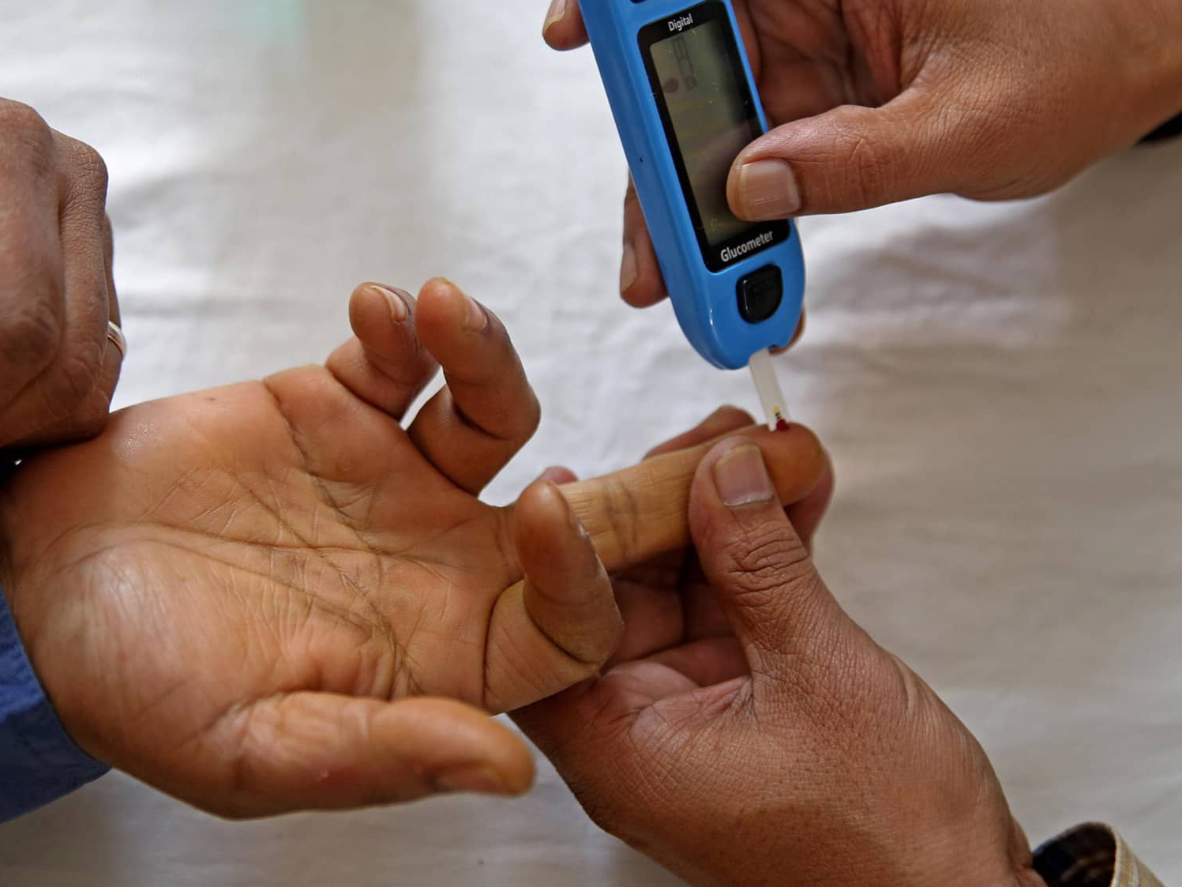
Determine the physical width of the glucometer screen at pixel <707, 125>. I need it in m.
0.019m
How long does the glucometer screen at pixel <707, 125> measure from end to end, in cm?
5.3cm
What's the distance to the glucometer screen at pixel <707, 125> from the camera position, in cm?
31.4cm
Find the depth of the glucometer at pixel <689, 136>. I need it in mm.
312mm
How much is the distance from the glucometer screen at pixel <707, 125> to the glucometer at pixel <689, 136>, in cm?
0.6cm
